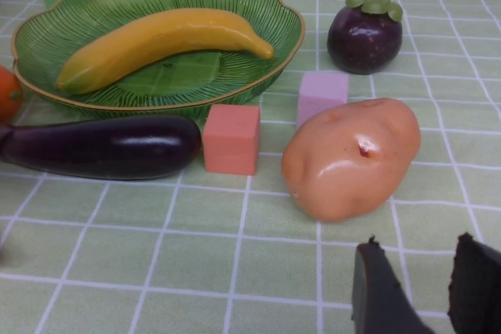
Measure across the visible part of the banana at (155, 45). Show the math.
Actual span ~ 15.7 cm
Edges: (64, 63), (252, 28)
Span in pixels = sqrt((252 - 64)**2 + (63 - 28)**2) = 191 px
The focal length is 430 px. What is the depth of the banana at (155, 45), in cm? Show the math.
Distance from the camera = focal length * actual span / span in pixels = 430 * 15.7 / 191 = 35.3 cm
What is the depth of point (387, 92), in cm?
36.1
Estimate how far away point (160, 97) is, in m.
0.36
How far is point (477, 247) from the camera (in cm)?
10.2
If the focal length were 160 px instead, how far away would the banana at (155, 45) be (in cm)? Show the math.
Distance from the camera = focal length * actual span / span in pixels = 160 * 15.7 / 191 = 13.2 cm
